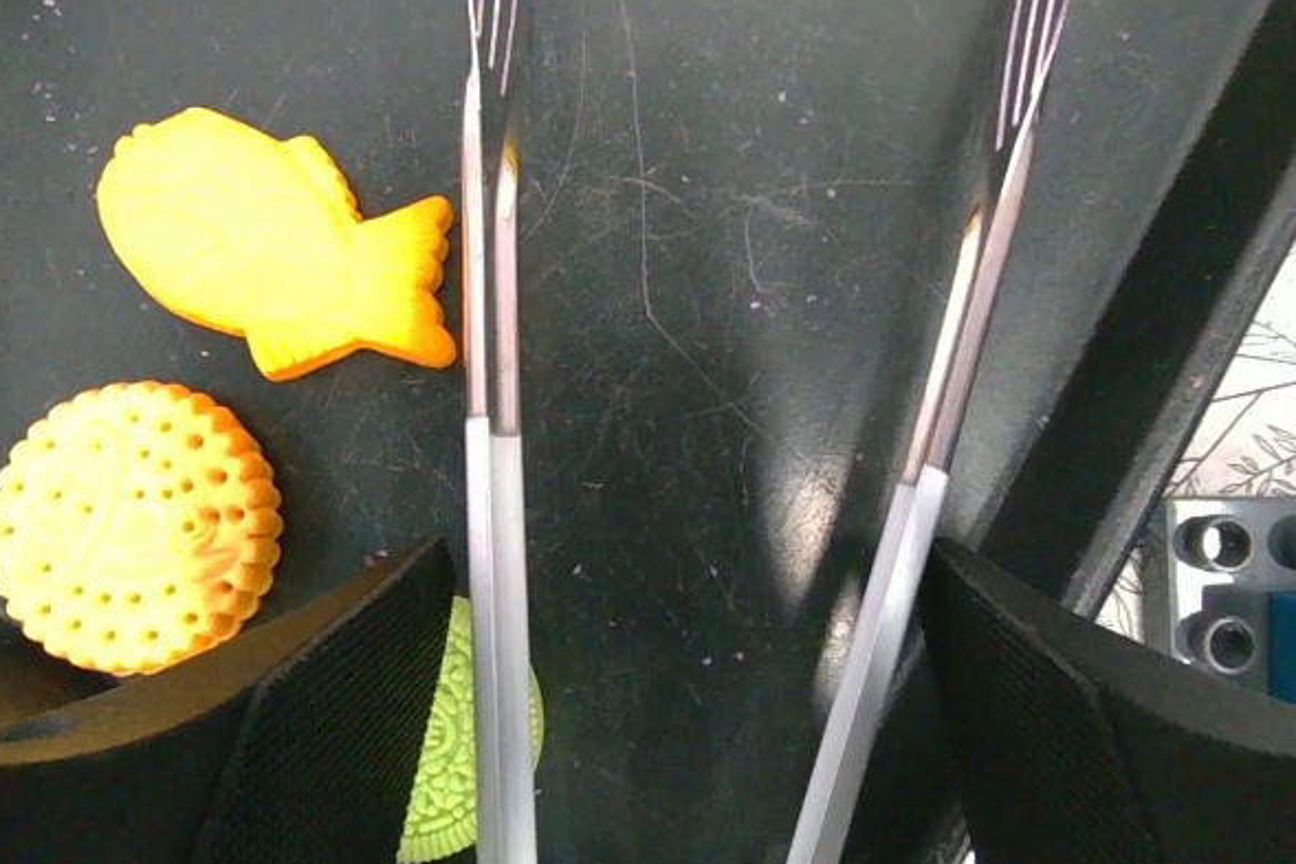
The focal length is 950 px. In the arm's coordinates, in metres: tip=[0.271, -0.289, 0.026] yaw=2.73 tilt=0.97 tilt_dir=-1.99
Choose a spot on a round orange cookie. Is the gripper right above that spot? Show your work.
Round orange cookie: at (137, 524)
Where the gripper would land: (688, 546)
Offset right in the picture ≈ -0.090 m
Offset up in the picture ≈ 0.003 m
Picture right, in the arm's axes = (cos(yaw), sin(yaw)) = (cos(2.73), sin(2.73)) = (-0.916, 0.400)
Picture up, in the arm's axes = (-sin(yaw), cos(yaw)) = (-0.400, -0.916)
Move = offset right × picture right + offset up × picture up = -0.090 × (-0.916, 0.400) + 0.003 × (-0.400, -0.916) = (0.081, -0.039) m
New position = tip + move = (0.271, -0.289) + (0.081, -0.039) = (0.352, -0.328) m
Distance to move = √(0.081² + (-0.039)²) = 0.090 m
Lined up (within 0.02 m)? 0.090 ≥ 0.02, so no
